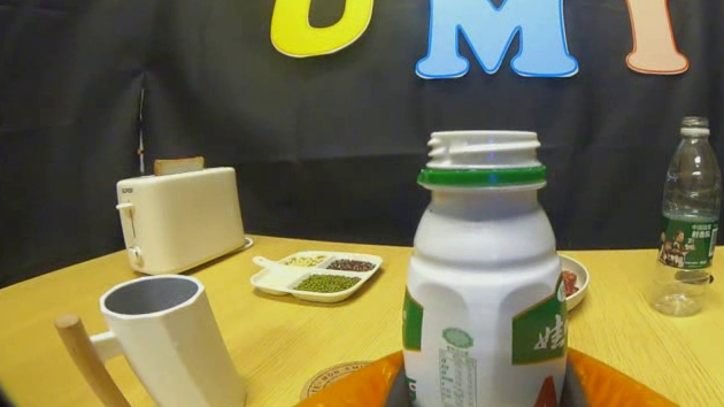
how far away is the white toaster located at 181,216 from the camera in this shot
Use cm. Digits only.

54.4

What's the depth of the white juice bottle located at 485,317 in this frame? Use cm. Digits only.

9.1

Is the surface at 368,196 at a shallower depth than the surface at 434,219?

No

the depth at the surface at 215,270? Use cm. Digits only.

55.2

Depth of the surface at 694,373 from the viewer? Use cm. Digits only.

16.7

